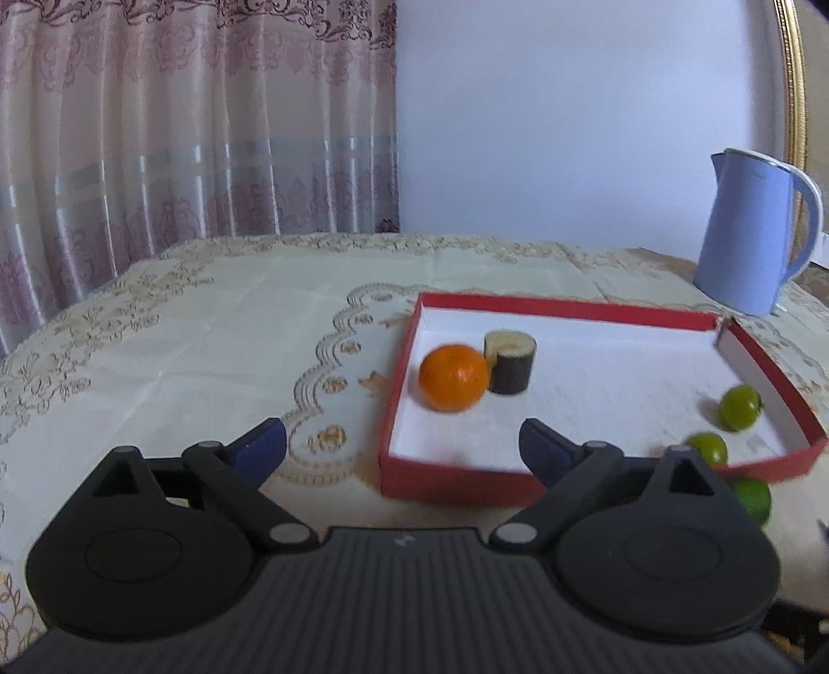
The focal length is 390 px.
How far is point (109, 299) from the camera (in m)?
0.406
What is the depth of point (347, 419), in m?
0.240
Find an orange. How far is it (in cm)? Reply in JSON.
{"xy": [453, 377], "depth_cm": 22.4}
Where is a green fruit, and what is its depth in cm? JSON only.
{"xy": [709, 445], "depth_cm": 15.7}
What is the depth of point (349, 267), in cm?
48.7
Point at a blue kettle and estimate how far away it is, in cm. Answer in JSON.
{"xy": [732, 247], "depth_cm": 39.1}
